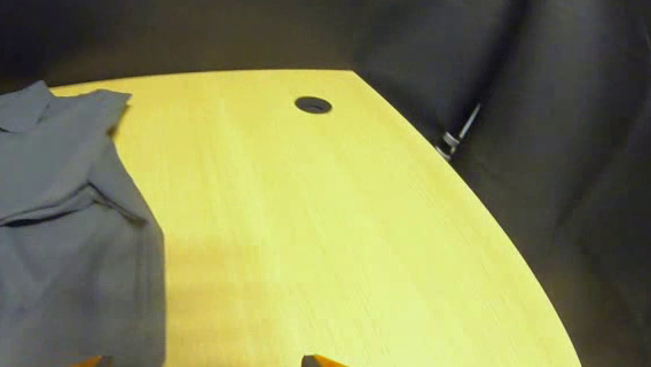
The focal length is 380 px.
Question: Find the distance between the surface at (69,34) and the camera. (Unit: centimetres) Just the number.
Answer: 38.6

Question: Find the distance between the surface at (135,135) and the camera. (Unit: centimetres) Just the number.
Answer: 39.9

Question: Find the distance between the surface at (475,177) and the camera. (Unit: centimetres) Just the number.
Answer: 69.6

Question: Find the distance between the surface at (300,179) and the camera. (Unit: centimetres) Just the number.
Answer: 39.4

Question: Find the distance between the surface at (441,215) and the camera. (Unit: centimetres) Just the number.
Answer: 39.4

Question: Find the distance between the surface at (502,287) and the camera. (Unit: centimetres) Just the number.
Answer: 32.9

